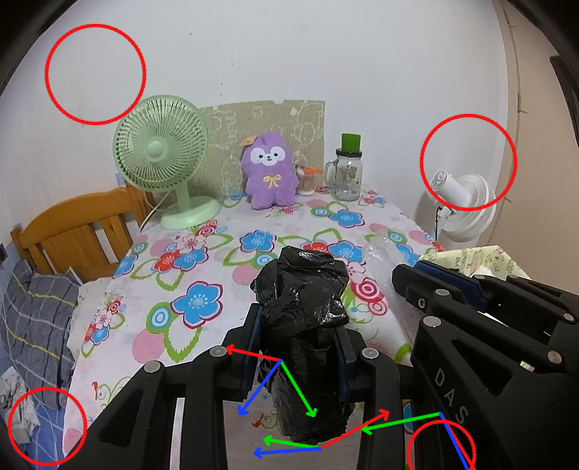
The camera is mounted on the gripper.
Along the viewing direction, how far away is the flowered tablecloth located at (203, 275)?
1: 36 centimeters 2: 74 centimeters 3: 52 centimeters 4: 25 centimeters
1
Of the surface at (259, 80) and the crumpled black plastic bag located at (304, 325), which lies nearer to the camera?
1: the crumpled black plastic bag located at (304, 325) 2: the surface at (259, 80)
1
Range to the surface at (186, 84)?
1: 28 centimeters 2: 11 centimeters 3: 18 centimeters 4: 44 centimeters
4
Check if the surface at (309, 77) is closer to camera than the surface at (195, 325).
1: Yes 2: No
2
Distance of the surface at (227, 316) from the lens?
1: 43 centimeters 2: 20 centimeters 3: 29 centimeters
3
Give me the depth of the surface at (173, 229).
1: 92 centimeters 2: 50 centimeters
2
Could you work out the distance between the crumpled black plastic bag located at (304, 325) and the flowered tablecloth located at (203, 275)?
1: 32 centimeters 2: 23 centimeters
1
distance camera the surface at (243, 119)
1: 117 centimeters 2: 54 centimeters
2
